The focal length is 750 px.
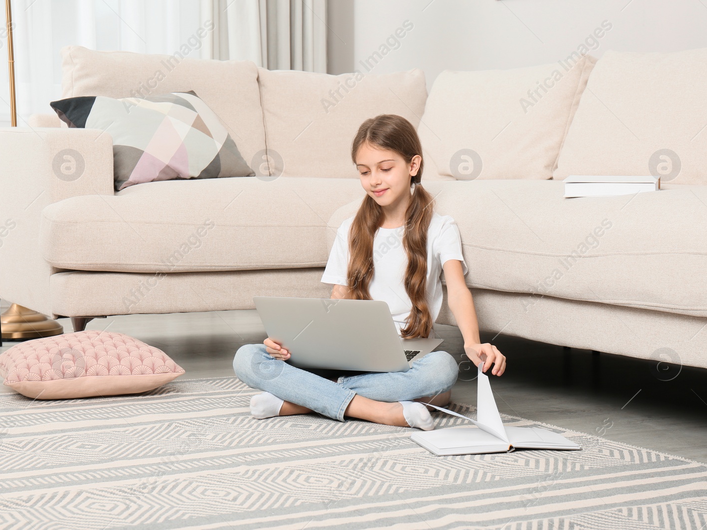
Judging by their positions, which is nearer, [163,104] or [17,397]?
[17,397]

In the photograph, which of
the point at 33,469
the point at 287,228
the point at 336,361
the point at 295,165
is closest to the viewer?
the point at 33,469

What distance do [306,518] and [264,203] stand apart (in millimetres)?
1184

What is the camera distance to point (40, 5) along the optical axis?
3167mm

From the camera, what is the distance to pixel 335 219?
2.04 metres

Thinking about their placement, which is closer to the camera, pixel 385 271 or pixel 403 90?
pixel 385 271

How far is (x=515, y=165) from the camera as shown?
232 cm

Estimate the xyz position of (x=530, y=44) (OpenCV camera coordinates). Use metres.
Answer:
(0.70, -0.87, 2.95)

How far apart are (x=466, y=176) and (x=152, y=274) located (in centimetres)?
106

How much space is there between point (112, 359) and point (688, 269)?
1.22m

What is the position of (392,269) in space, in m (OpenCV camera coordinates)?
(0.09, 0.01, 1.73)

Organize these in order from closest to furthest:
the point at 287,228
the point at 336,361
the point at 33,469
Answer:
the point at 33,469
the point at 336,361
the point at 287,228

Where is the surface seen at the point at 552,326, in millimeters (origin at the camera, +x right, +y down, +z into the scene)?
(421, 129, 1584)

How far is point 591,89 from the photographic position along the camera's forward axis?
7.13ft

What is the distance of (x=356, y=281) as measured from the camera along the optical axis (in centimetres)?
174

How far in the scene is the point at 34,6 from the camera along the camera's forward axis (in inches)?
124

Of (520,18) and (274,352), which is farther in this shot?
(520,18)

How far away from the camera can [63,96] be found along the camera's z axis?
8.33 ft

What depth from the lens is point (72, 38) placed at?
328 cm

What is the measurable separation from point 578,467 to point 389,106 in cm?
188

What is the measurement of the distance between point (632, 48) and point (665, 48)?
0.13 metres

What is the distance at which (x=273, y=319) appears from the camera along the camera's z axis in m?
1.56

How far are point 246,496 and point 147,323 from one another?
6.67 feet
